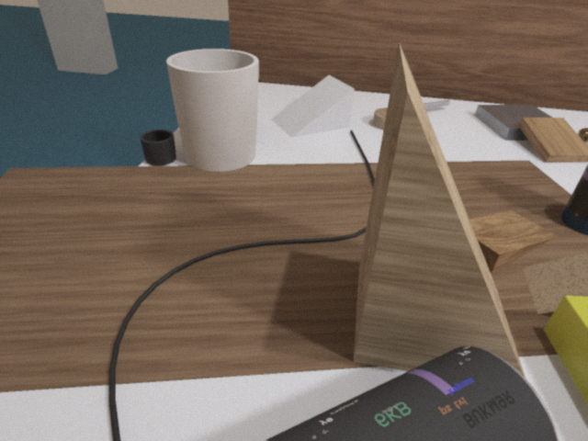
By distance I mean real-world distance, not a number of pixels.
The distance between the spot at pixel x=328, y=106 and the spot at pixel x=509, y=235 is 29.4 cm.
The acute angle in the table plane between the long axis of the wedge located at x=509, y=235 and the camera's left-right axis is 32 deg.
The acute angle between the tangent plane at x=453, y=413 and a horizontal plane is 4 deg.
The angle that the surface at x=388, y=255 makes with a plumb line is 0 deg.
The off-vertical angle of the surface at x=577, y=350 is 0 deg.
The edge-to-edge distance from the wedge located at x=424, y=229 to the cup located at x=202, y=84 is 19.8 cm.
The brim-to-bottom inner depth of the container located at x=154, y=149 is 2.6 cm.
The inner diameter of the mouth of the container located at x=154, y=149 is 3.1 cm.
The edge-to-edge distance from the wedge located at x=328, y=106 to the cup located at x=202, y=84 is 6.2 cm.
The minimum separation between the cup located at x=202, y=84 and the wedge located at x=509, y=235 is 23.5 cm.
